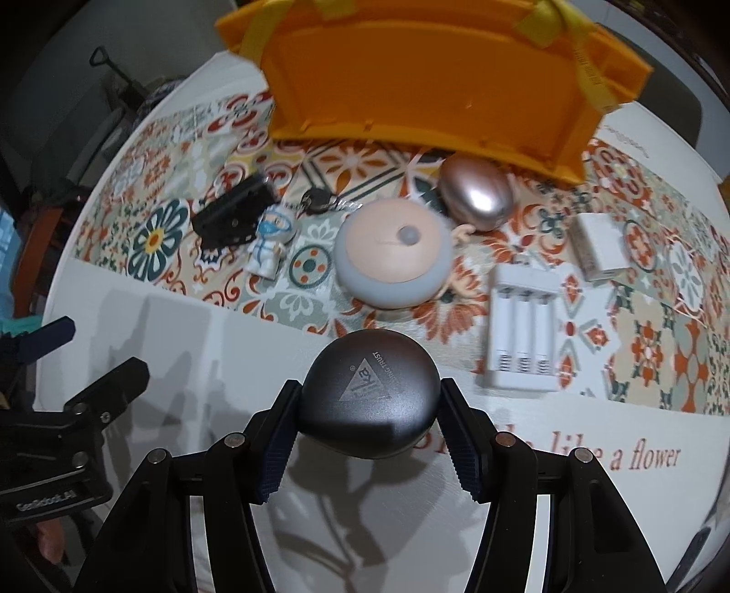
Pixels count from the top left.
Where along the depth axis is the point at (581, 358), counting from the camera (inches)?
I'd estimate 5.9 inches.

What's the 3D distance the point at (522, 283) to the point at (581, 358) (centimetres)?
Around 7.0 centimetres.

